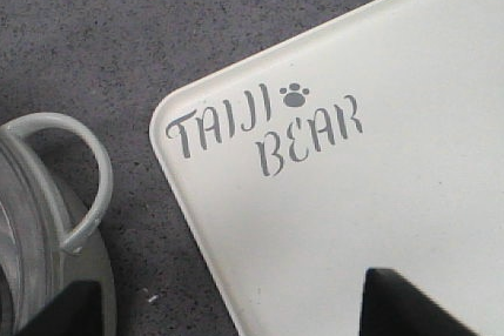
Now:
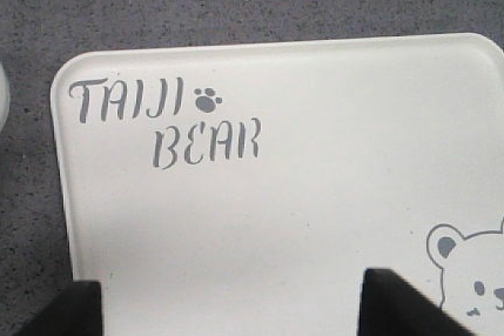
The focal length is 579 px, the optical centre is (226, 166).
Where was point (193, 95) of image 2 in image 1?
[280, 96]
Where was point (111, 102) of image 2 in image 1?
[206, 130]
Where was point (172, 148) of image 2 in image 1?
[276, 153]
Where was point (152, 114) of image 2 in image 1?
[247, 127]
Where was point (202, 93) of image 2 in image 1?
[288, 90]
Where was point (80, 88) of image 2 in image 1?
[175, 127]
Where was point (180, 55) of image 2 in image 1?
[255, 63]
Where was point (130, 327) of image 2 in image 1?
[293, 334]
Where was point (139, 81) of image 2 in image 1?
[225, 101]
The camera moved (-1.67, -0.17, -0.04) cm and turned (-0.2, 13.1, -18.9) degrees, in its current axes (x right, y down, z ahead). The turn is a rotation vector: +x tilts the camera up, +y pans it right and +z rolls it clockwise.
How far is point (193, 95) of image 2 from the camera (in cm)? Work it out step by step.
In image 1: (280, 96)
Lens distortion: small
Without the rotation = (280, 96) rotated by (0.2, -13.1, 18.9) degrees = (170, 94)
Disparity in x = 170 - 193 = -23 px
Pixels from centre = 170 - 226 = -56 px
Depth = (focal length * move right - pixels from centre * move ahead) / disparity = (579 * (-1.67) - (-56) * (-0.04)) / (-23) = (-966.93 - 2.24) / (-23) = -969.17 / (-23) = 42.1 cm
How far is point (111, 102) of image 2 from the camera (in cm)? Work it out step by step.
In image 1: (206, 130)
Lens distortion: small
Without the rotation = (206, 130) rotated by (0.2, -13.1, 18.9) degrees = (86, 100)
Disparity in x = 86 - 111 = -25 px
Pixels from centre = 86 - 226 = -140 px
Depth = (focal length * move right - pixels from centre * move ahead) / disparity = (579 * (-1.67) - (-140) * (-0.04)) / (-25) = (-966.93 - 5.6) / (-25) = -972.53 / (-25) = 38.9 cm
